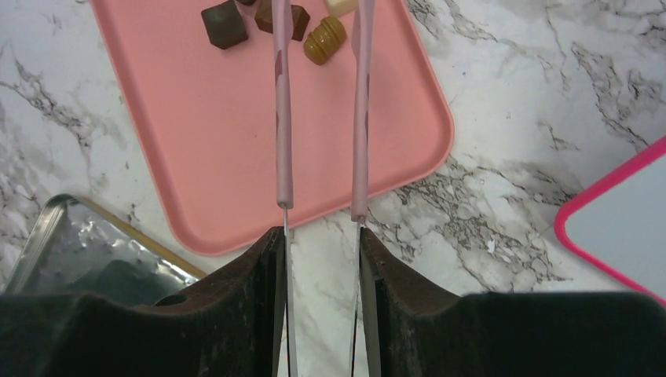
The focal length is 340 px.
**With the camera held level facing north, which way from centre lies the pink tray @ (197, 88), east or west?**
west

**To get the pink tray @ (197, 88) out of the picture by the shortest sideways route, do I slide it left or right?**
left

